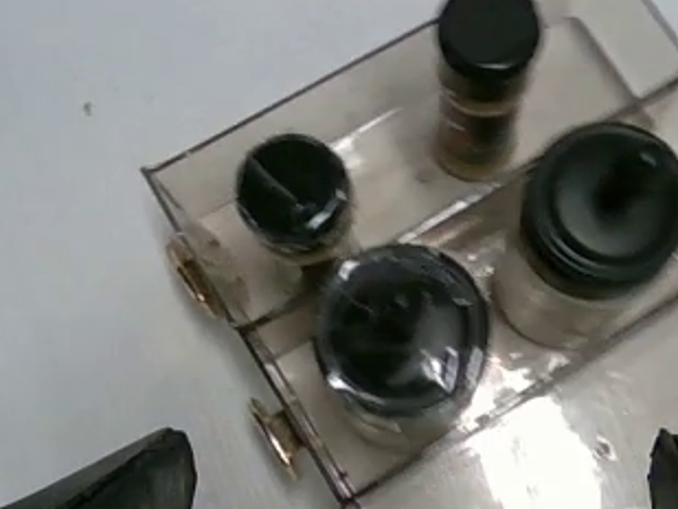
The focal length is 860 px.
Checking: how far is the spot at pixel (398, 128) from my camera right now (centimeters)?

roughly 43.7 centimetres

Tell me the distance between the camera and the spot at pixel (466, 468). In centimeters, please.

roughly 38.4 centimetres

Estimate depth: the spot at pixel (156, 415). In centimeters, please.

roughly 40.5 centimetres

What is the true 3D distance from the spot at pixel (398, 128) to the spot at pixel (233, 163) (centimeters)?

roughly 8.2 centimetres

